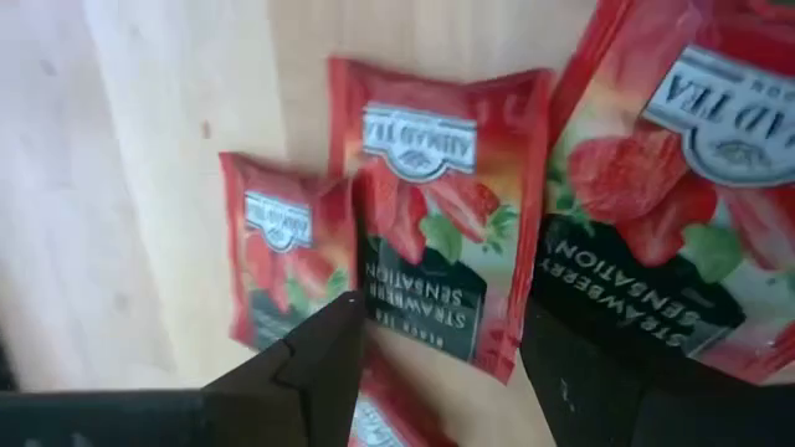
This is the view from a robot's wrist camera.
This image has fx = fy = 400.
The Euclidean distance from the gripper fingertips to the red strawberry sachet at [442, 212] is 3cm.
